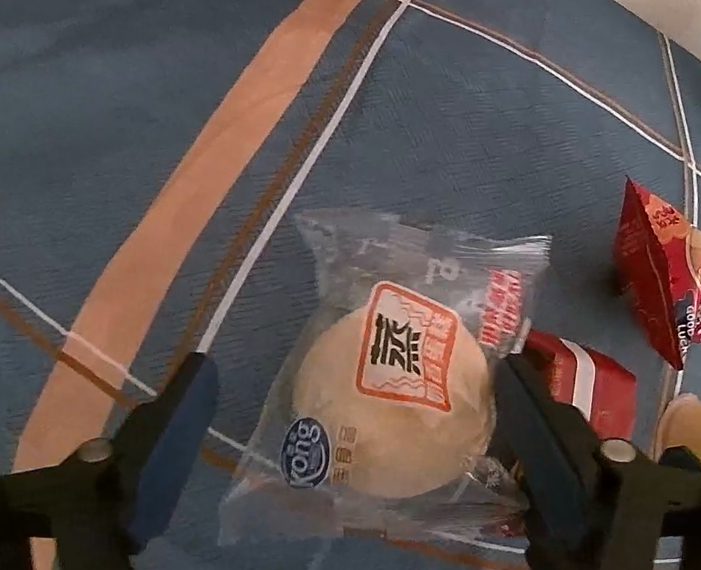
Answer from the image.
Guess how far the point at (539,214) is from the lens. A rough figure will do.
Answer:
about 18 centimetres
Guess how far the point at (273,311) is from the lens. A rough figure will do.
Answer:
about 15 centimetres
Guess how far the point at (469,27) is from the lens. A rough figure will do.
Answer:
about 21 centimetres
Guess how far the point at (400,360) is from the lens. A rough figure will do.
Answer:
about 10 centimetres
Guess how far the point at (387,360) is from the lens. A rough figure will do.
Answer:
about 10 centimetres
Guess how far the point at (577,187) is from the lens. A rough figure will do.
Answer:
about 19 centimetres
